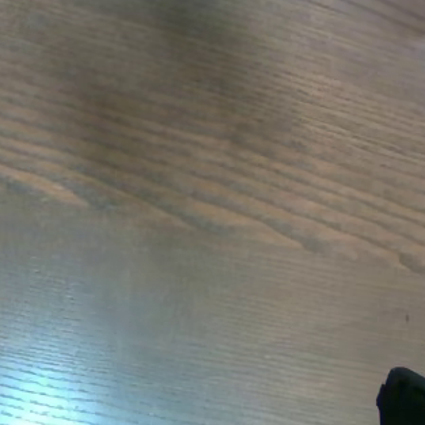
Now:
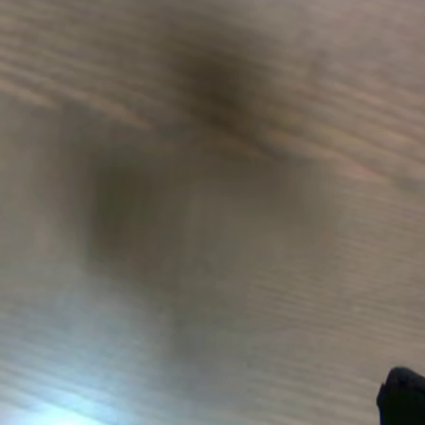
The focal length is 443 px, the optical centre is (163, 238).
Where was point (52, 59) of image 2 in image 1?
out of view
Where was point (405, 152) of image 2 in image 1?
[313, 217]
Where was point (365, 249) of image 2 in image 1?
[277, 304]
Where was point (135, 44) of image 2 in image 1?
[69, 124]
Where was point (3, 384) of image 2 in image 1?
out of view
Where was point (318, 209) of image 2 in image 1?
[236, 272]
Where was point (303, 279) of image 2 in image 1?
[223, 333]
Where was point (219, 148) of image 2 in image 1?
[149, 220]
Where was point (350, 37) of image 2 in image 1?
[268, 110]
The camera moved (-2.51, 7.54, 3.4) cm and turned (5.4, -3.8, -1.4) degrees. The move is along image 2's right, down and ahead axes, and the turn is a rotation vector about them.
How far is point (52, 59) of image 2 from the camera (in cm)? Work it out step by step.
Same point in image 1: out of view, so can't triangulate
Depth by eye ≈ 28.4 cm
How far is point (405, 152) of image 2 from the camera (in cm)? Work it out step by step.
Same point in image 1: (313, 217)
Lens distortion: small
Without the rotation = (313, 217) rotated by (-5.4, 3.8, 1.4) degrees = (347, 263)
Disparity in y = 263 − 152 = 111 px
Pixels from centre = 263 − 238 = 25 px
Depth = (focal length × move down − pixels from centre × move ahead) / disparity = (443 × 7.54 − 25 × 3.4) / 111 = (3340.22 − 85) / 111 = 3255.22 / 111 = 29.3 cm
